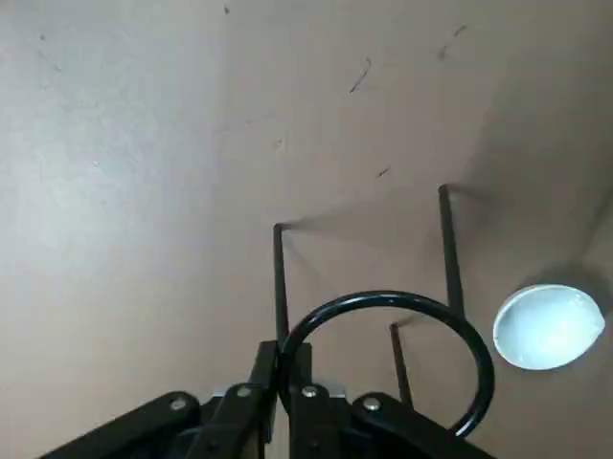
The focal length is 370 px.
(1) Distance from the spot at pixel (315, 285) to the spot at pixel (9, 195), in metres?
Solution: About 0.229 metres.
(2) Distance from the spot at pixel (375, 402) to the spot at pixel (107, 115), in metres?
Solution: About 0.234 metres.
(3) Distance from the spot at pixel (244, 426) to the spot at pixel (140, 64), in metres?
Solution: About 0.218 metres.
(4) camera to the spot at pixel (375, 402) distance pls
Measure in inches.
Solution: About 4.0 inches.
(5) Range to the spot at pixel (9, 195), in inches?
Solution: About 10.4 inches.
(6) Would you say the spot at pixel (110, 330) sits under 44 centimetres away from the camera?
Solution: Yes.
